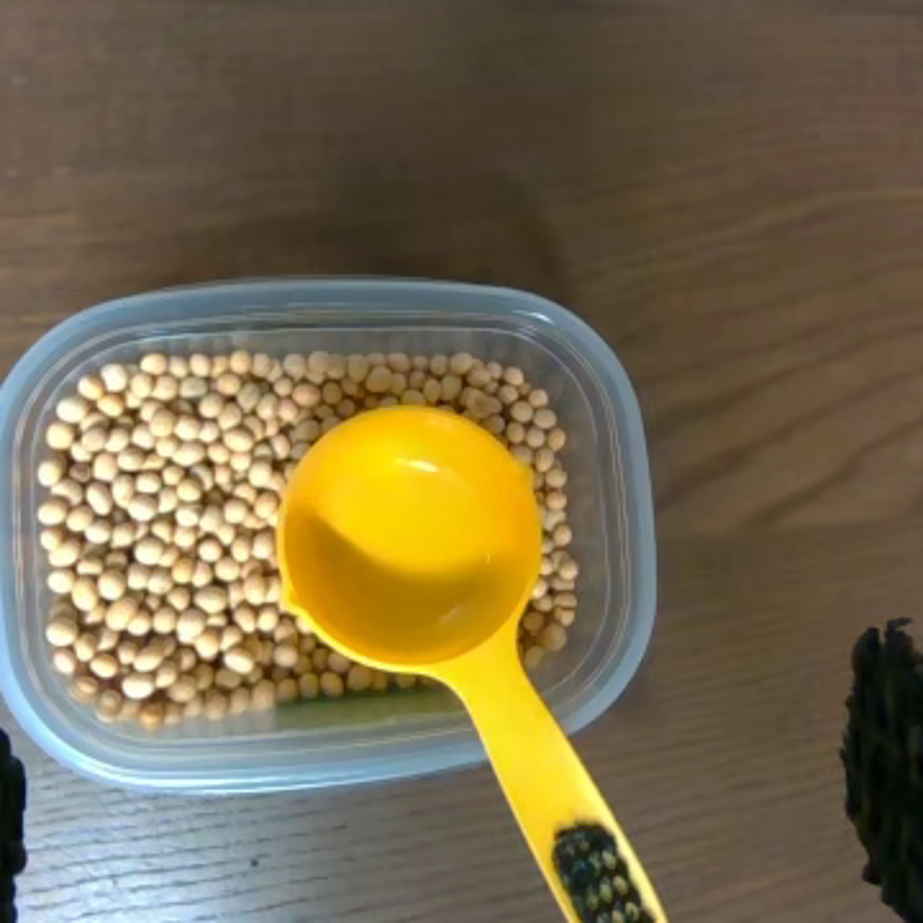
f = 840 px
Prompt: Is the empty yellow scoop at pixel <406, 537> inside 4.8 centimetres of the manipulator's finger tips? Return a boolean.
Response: False

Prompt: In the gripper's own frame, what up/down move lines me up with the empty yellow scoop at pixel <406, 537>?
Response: Down 3.5 centimetres

